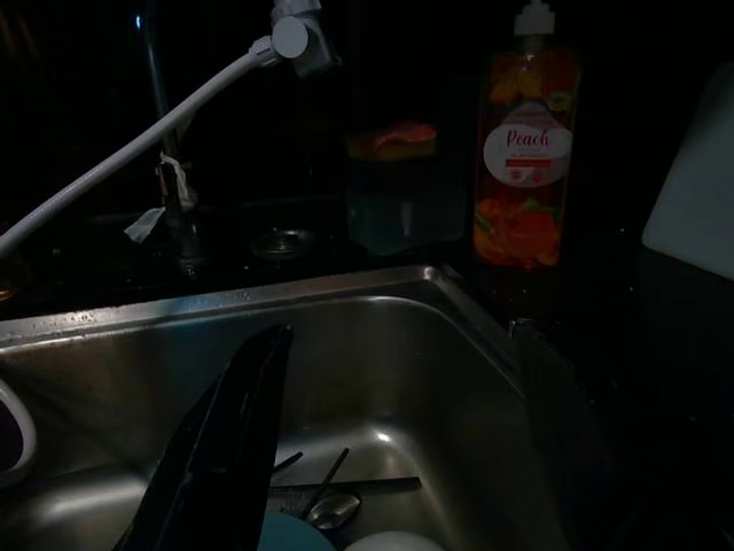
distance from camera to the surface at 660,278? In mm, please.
441 millimetres
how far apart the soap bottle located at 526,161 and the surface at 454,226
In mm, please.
142 millimetres
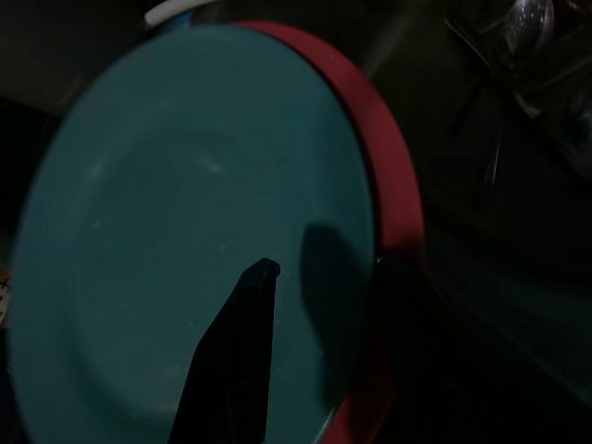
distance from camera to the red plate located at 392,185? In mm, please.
107 millimetres
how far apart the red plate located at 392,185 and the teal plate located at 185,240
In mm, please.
99 millimetres
